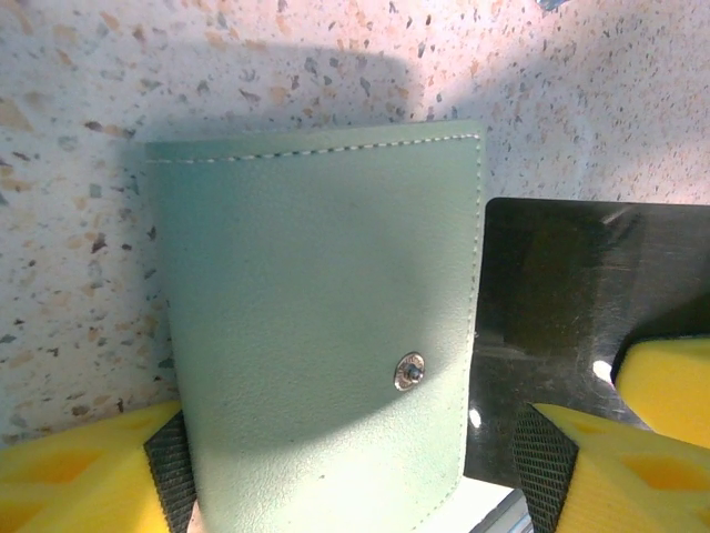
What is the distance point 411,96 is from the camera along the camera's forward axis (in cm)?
10.8

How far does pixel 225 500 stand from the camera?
8.1cm

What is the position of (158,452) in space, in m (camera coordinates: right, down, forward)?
(-0.033, 0.031, 0.072)

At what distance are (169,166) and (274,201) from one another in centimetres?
1.7

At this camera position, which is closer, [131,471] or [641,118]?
[131,471]

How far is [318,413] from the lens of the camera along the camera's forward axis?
0.09 metres

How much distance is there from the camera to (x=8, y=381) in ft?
0.23

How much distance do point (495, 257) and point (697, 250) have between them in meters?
0.04

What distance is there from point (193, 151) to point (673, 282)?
0.10 meters

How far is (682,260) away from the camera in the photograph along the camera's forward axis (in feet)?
0.31

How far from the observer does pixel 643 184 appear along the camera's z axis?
226 mm

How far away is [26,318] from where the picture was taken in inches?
2.76

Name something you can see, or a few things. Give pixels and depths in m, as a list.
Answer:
- card holder (312, 312): 0.079 m
- dark glossy card (555, 288): 0.103 m

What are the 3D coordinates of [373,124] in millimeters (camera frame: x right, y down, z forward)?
(4, -34, 103)

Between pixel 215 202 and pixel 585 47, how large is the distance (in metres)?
0.15

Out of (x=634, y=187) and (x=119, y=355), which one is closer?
(x=119, y=355)

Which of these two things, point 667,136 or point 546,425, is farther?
point 667,136

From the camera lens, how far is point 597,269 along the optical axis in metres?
0.10
